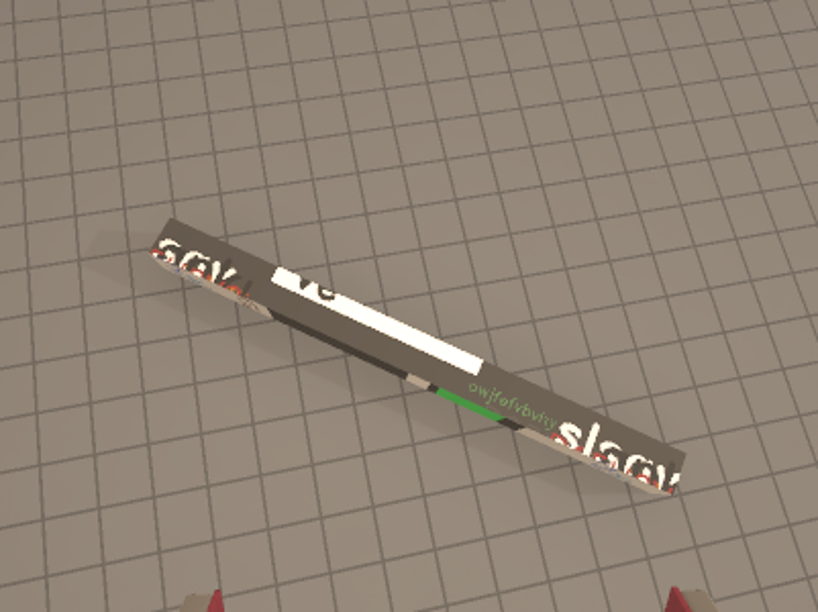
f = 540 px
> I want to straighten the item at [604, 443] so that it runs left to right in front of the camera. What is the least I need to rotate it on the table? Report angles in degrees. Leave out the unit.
24
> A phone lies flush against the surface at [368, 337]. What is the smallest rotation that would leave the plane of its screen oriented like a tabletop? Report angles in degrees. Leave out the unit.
1
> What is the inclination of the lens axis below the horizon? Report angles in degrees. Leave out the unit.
72
